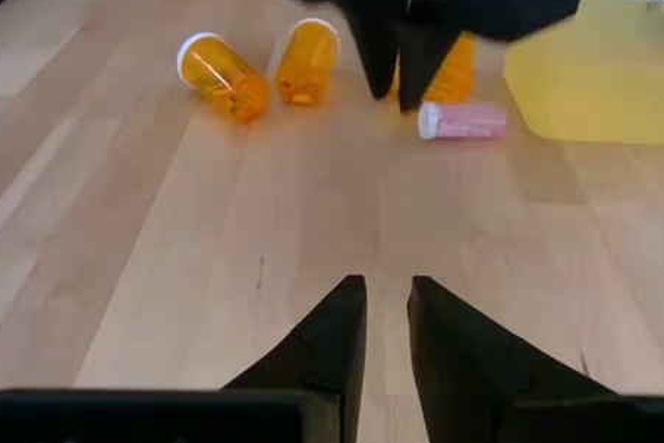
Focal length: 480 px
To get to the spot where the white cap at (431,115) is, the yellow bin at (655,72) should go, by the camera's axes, 15 cm to the left, 2 cm down and 2 cm forward.
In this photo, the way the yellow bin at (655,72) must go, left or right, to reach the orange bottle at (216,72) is left.
